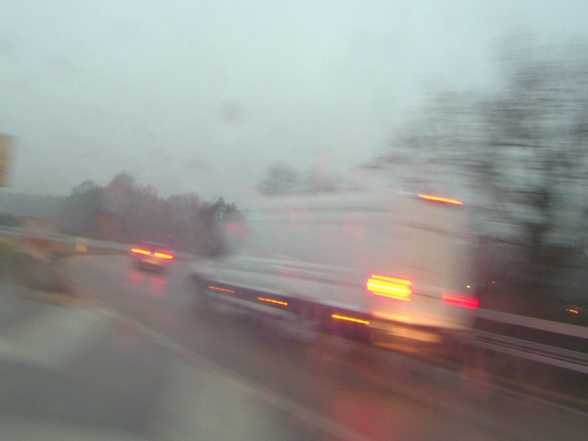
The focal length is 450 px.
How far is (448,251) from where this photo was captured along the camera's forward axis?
7.02 metres

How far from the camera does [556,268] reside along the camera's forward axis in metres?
16.7

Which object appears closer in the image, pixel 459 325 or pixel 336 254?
pixel 459 325

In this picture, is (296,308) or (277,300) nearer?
(296,308)

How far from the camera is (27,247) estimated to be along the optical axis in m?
8.77

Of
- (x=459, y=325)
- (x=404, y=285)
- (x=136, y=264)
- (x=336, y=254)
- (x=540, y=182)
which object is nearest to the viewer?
(x=404, y=285)

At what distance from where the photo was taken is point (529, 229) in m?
18.3

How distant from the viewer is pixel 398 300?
259 inches

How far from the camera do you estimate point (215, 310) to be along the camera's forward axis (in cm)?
987

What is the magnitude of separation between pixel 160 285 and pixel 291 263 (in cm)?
1493

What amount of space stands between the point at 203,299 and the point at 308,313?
360cm

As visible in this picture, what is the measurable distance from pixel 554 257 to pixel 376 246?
479 inches

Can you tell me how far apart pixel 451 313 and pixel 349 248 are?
175 centimetres

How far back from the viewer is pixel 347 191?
7.73m

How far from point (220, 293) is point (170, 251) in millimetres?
13187

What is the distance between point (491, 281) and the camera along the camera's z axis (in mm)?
14025

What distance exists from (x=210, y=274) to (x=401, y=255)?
530 centimetres

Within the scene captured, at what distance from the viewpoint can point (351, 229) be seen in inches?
296

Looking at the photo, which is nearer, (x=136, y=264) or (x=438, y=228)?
(x=438, y=228)

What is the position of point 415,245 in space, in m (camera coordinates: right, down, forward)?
(1.68, 0.35, 6.60)

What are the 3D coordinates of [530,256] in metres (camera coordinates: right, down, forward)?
(8.23, 1.23, 16.94)

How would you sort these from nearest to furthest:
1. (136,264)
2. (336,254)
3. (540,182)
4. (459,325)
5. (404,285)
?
(404,285) < (459,325) < (336,254) < (540,182) < (136,264)

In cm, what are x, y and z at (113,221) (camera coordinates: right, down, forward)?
(-402, 1, 972)
